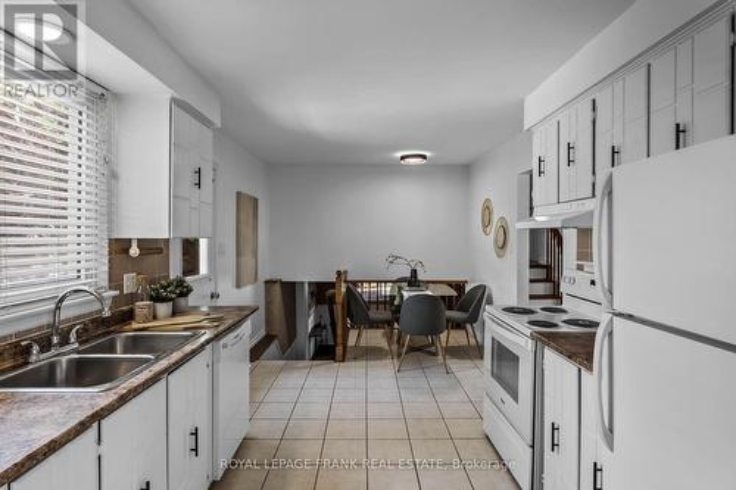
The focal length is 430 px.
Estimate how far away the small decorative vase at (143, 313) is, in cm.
260.9
